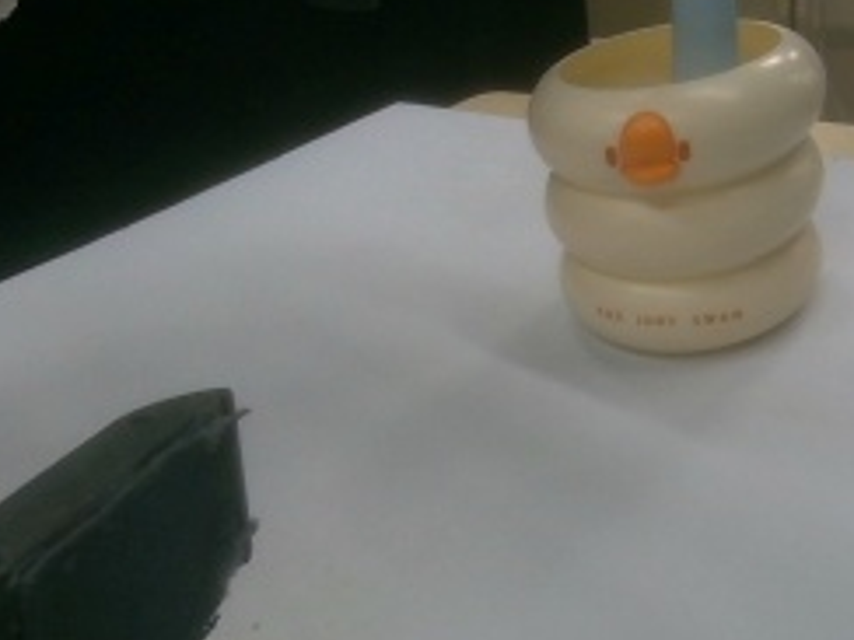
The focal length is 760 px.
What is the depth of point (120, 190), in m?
0.692
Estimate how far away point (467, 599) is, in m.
0.215
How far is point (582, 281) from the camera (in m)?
0.288
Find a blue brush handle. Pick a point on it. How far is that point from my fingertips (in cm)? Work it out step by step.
Where the fingertips would meet: at (597, 407), depth ≈ 11.2 cm
Blue brush handle: at (694, 5), depth ≈ 24.4 cm
Ahead = object depth - fingertip depth = 24.4 - 11.2 = 13.2 cm
Right of the fingertips ≈ 4.2 cm
Down from the fingertips ≈ -12.2 cm
Distance = √(ahead² + right² + down²) = √(13.2² + 4.2² + (-12.2)²) = 18.5 cm
